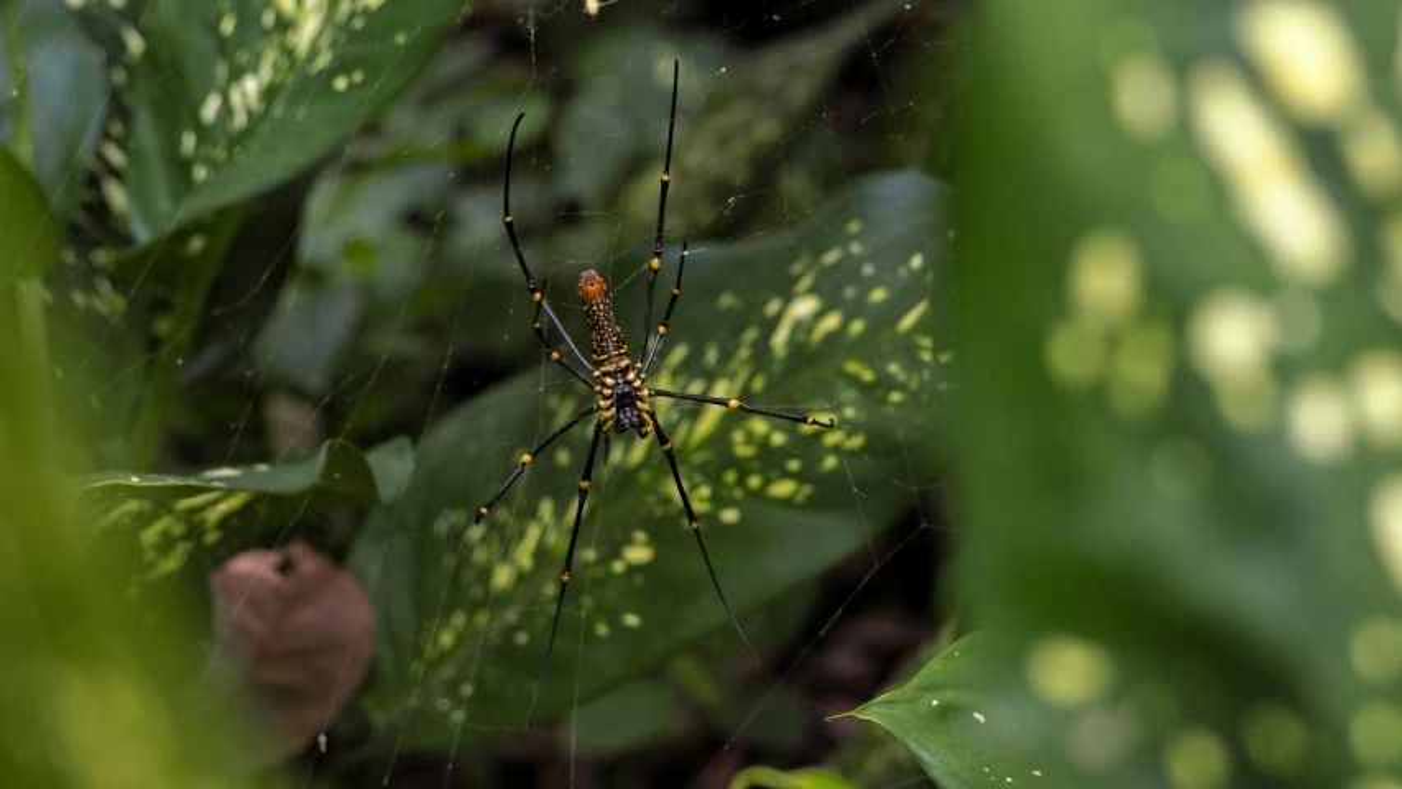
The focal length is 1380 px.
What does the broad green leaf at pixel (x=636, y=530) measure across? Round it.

about 9 centimeters

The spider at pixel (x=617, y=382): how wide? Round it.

about 7 centimeters

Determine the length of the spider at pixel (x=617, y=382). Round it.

about 16 centimeters

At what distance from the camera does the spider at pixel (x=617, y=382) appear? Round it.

about 33 centimeters

